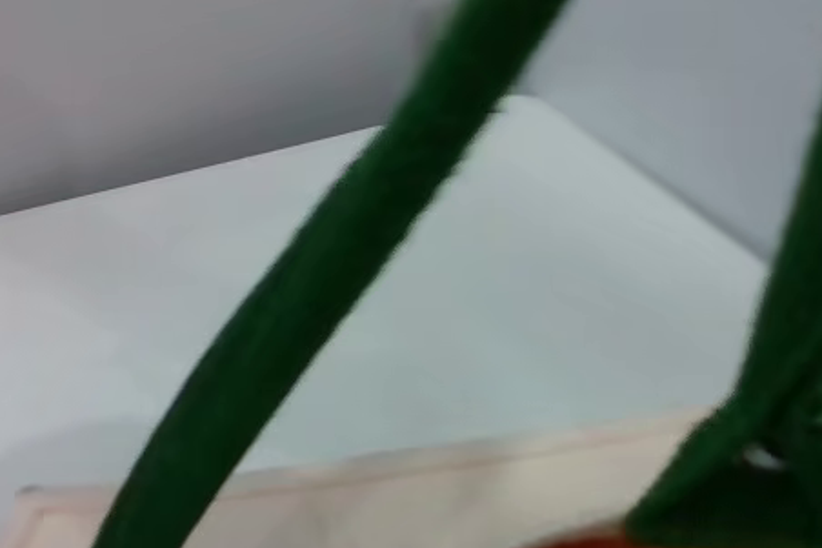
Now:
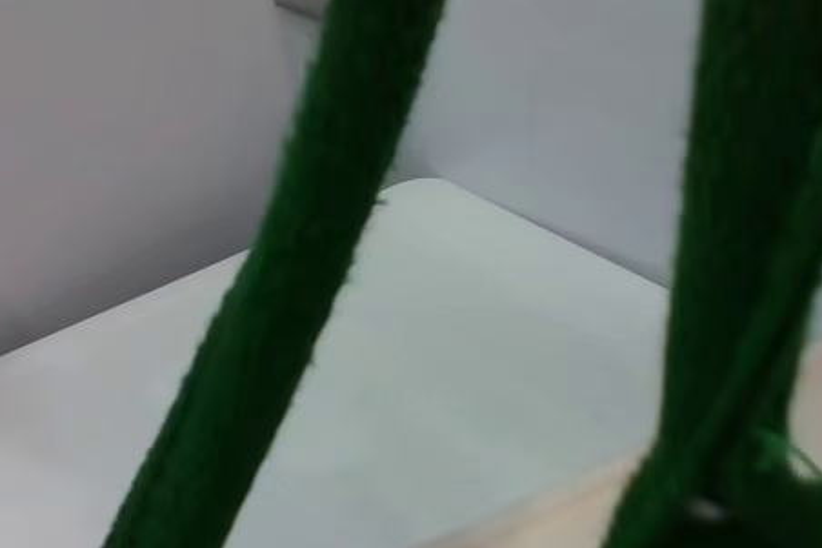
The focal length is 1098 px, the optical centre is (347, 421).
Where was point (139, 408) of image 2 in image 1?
[188, 276]
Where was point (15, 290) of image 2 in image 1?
[83, 137]
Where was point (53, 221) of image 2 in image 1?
[132, 74]
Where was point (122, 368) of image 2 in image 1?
[178, 234]
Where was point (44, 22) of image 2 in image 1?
out of view
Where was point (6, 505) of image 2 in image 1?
[47, 346]
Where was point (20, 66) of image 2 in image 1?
out of view
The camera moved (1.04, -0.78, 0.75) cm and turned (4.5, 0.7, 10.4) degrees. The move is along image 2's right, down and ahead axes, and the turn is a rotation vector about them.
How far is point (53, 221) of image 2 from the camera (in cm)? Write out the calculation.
Match in image 1: (132, 74)
Lens distortion: small
Corrected for the turn = (132, 74) rotated by (-4.5, -0.7, -10.4) degrees = (72, 210)
Disparity in x = 72 - 53 = 19 px
Pixels from centre = 72 - 347 = -275 px
Depth = (focal length × move right - pixels from centre × move ahead) / disparity = (1098 × 1.04 - (-275) × 0.75) / 19 = (1141.92 - (-206.25)) / 19 = 1348.17 / 19 = 71.0 cm
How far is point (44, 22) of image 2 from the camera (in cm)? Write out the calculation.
Match in image 1: out of view, so can't triangulate
Depth ≈ 64.9 cm
